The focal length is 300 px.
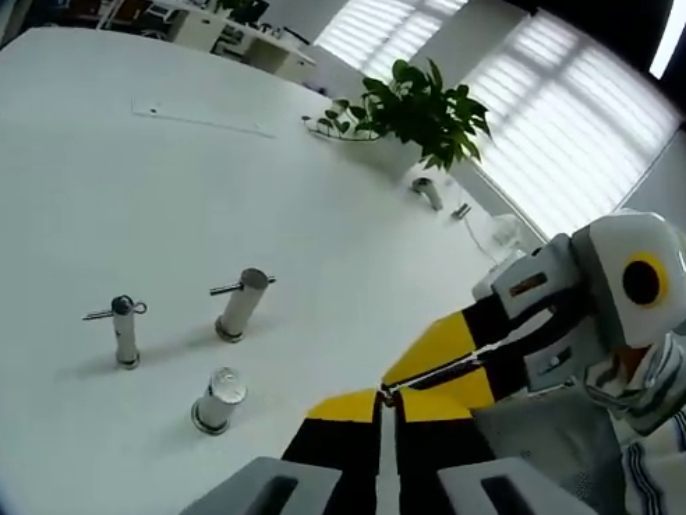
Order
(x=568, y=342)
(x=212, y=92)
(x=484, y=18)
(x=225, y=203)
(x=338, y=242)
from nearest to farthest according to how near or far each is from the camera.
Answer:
(x=568, y=342) → (x=225, y=203) → (x=338, y=242) → (x=212, y=92) → (x=484, y=18)

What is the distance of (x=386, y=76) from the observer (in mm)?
2724

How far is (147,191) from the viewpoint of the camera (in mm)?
261

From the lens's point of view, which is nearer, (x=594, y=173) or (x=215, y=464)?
(x=215, y=464)

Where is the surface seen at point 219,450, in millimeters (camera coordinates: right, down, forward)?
(-85, 123, 150)

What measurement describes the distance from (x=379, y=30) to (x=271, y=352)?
3744mm

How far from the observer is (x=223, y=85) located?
0.606 m

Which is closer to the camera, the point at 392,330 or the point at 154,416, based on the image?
the point at 154,416

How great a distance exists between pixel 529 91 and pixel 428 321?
8.226ft

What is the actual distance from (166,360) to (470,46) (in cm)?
307.2

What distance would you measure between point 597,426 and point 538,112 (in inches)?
99.14

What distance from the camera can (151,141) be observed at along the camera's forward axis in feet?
1.029

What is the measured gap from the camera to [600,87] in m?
1.407

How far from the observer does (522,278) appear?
13.2cm

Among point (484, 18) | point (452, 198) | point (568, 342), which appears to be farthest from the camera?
point (484, 18)

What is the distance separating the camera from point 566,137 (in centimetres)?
170.1

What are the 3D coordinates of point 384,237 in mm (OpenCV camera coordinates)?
(72, -34, 513)

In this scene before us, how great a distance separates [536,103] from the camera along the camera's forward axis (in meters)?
1.817

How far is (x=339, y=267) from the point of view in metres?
0.375

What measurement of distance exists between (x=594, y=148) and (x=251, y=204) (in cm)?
250.9

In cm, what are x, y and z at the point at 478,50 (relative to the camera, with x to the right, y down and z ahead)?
(117.9, -193.6, 202.4)

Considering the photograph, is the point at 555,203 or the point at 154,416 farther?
the point at 555,203

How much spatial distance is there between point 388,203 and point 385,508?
0.599 meters
